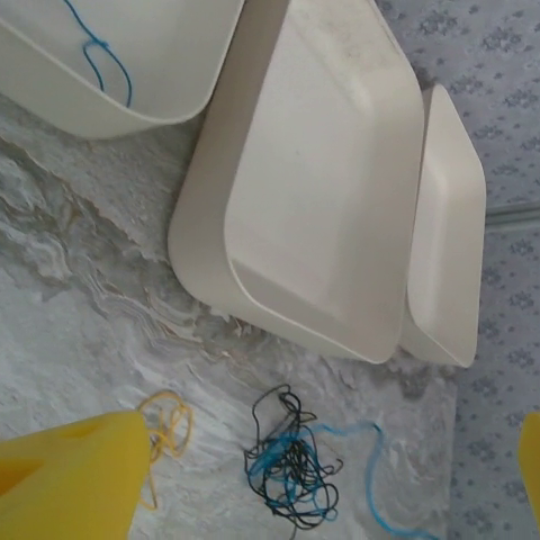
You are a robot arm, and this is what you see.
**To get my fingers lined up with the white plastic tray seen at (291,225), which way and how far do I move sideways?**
That's 1.6 inches to the left.

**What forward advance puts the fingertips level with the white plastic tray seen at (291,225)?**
About 13.7 inches along the axis.

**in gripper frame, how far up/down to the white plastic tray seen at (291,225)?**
Move the gripper 3.1 inches down.

